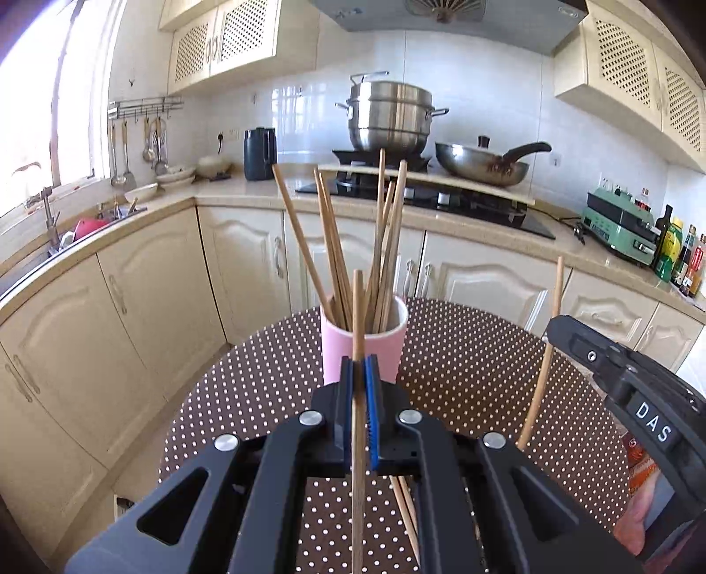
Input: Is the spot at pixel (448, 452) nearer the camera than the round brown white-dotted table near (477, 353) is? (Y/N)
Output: Y
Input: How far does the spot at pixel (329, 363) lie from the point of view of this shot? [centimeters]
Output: 26.0
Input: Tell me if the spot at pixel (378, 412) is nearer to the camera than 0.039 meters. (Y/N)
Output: N
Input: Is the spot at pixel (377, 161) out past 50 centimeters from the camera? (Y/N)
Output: Y
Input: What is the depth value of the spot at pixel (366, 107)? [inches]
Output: 27.3
